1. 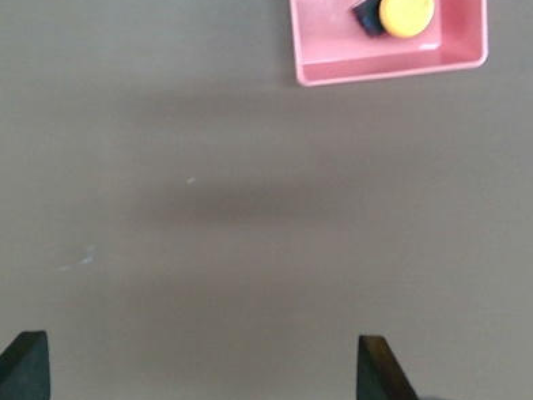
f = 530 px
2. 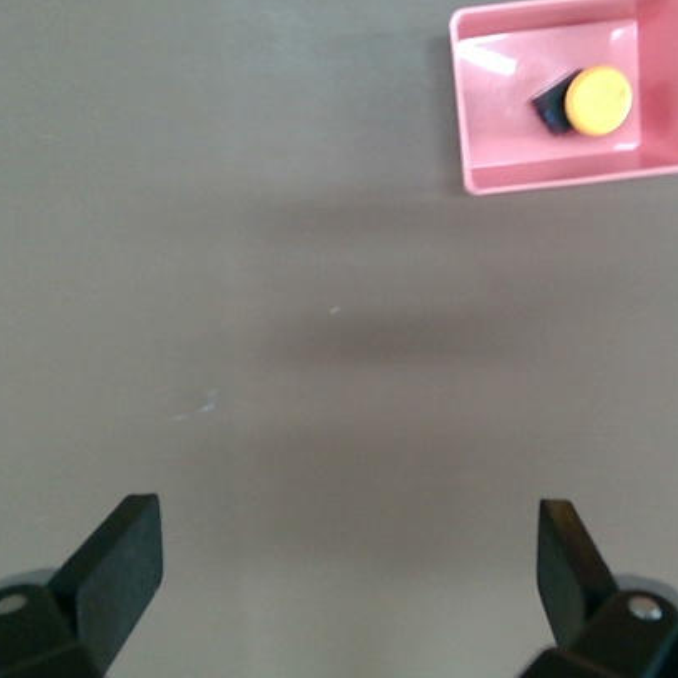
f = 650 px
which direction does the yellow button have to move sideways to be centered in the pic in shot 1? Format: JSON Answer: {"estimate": "left"}
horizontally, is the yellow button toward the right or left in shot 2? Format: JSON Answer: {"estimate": "right"}
